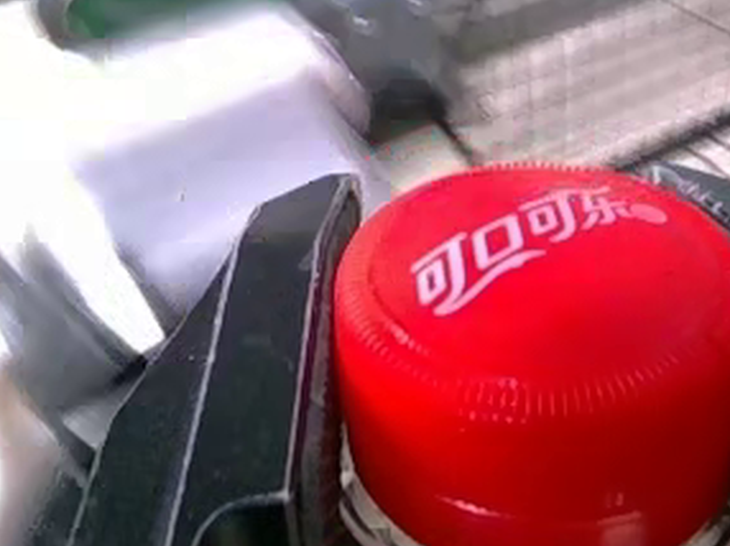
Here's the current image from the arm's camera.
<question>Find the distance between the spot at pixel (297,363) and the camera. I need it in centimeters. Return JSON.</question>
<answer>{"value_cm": 6.8}</answer>
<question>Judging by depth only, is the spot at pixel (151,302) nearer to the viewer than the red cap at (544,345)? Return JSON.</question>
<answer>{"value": false}</answer>
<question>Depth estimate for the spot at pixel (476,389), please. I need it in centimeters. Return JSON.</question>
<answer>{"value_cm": 6.2}</answer>
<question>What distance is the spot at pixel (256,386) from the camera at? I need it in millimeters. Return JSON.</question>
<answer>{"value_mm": 67}</answer>
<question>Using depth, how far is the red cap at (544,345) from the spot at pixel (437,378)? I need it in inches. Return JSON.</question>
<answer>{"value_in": 0.3}</answer>
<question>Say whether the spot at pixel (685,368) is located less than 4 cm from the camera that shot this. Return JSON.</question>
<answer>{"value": false}</answer>
